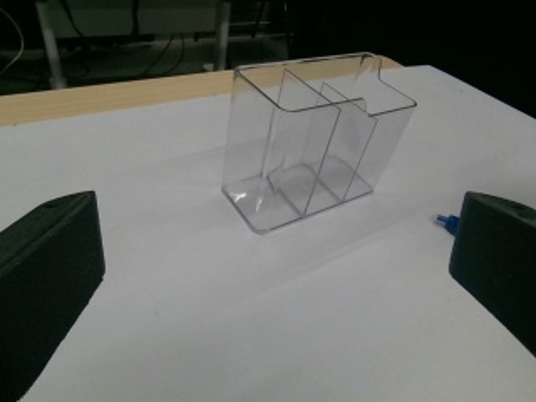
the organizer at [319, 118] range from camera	21.3 centimetres.
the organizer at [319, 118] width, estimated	13.2 centimetres.
